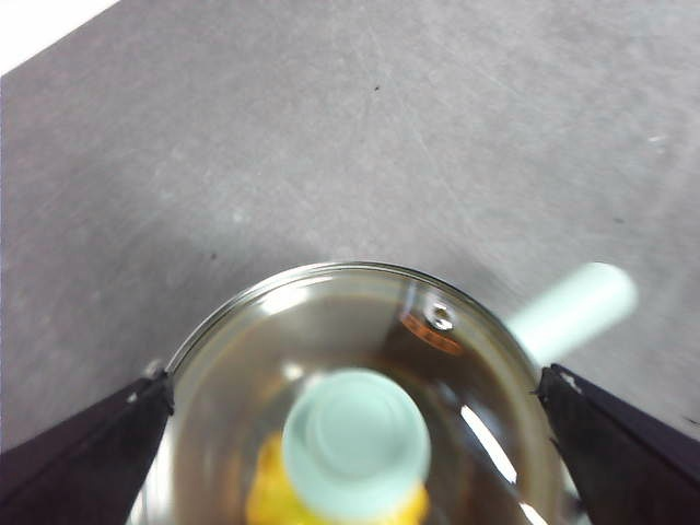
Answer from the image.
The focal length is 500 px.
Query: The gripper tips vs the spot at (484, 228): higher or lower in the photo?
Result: lower
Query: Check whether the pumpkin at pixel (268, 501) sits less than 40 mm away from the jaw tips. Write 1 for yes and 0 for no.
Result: 0
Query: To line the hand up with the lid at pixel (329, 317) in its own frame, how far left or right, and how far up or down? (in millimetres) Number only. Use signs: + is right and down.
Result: [-13, 27]
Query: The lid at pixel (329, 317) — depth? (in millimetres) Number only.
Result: 216
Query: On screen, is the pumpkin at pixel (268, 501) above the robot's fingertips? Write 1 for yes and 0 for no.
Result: 0
